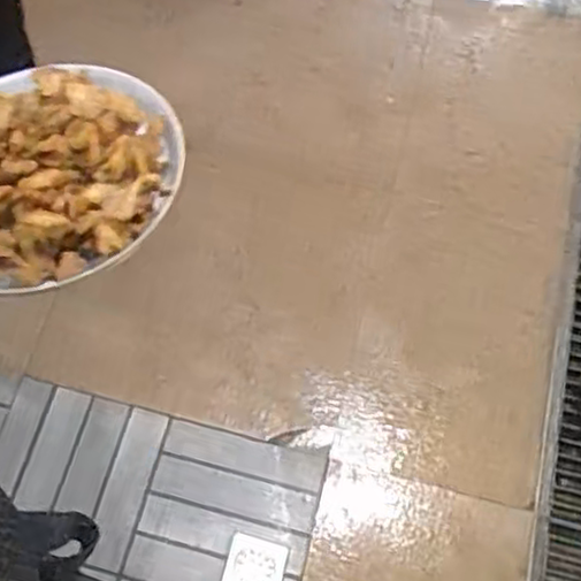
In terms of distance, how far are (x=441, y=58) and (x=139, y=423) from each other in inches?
43.13

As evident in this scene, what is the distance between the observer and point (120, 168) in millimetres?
612

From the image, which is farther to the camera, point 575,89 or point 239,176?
point 575,89

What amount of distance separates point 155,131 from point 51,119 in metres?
0.080

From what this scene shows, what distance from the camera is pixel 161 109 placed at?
646 millimetres

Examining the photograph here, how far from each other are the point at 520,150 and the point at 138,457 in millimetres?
1053

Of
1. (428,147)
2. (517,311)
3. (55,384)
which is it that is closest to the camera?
(55,384)

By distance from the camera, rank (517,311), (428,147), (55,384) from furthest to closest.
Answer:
(428,147)
(517,311)
(55,384)

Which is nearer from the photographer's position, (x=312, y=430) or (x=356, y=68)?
(x=312, y=430)

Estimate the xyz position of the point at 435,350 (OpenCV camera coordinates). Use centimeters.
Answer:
(28.0, 11.7, 161.0)

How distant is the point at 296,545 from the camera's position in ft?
4.697

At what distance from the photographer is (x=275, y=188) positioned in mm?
1671

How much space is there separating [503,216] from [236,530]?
866mm

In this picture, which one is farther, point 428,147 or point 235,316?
point 428,147

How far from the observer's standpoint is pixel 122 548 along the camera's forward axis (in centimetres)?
137.8

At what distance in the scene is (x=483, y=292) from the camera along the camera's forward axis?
1669 millimetres

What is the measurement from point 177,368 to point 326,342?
0.292 metres

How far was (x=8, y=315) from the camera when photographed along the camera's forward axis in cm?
149.6

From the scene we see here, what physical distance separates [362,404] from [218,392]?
0.902ft

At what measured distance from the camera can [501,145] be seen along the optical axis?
6.053 feet

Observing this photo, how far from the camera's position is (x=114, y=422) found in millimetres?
1479

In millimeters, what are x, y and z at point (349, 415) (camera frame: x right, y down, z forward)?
(110, 236, 1545)

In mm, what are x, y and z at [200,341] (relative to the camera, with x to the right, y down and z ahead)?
(-174, 98, 1575)
